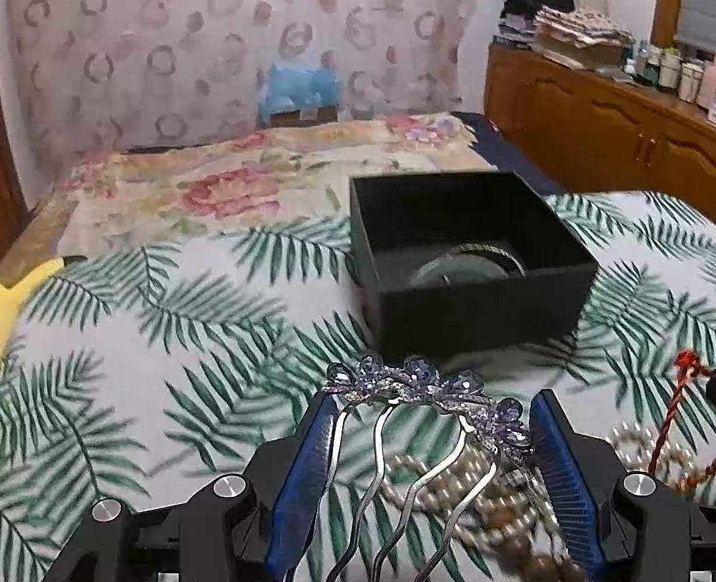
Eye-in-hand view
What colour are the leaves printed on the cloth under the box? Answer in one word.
Green
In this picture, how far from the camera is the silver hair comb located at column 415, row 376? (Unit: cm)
~12.4cm
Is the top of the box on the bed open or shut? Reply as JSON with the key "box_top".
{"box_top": "open"}
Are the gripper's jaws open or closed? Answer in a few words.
Open, with jaws apart
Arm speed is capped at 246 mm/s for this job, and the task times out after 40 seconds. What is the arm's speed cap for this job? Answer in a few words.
246 mm/s
